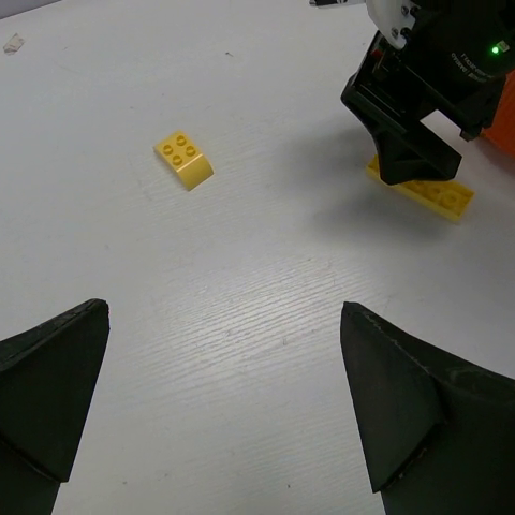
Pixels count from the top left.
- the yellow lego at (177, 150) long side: 5.6 centimetres.
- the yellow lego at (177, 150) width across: 3.0 centimetres.
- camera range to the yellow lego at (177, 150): 41.5 centimetres.
